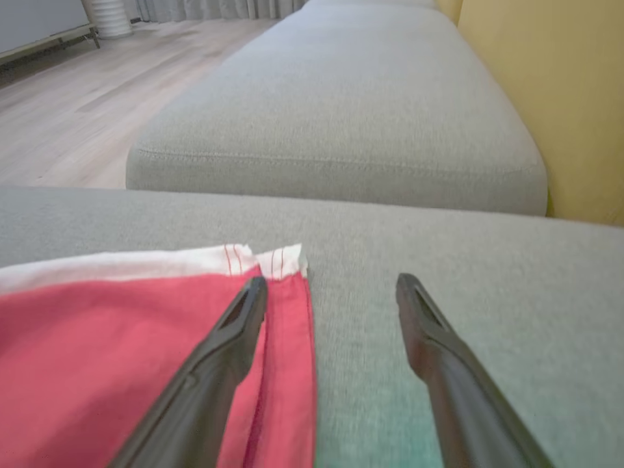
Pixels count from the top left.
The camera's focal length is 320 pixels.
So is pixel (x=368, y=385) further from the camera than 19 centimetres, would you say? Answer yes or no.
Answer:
no
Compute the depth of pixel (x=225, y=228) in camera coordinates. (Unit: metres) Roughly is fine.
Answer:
Somewhere near 0.22 metres.
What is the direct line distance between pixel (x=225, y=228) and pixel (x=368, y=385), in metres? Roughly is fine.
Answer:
It comes to 0.14 metres.
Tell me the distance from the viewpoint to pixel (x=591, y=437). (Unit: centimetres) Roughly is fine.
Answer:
Close to 11 centimetres.
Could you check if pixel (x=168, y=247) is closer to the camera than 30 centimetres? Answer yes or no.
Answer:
yes
